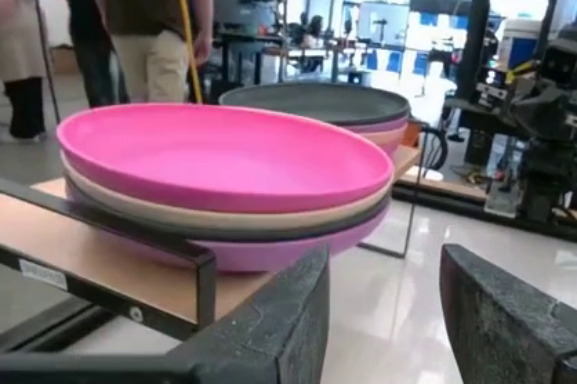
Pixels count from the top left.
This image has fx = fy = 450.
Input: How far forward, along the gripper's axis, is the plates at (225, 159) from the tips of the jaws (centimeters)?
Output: 24.0
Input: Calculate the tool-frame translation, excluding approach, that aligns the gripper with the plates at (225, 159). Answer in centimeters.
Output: 10.5 to the left / 4.0 down
